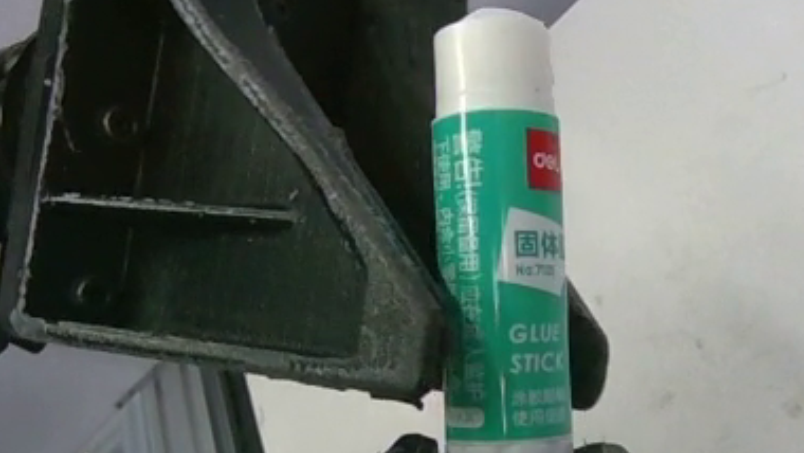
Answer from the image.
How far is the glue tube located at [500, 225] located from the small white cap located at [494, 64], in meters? 0.024 meters
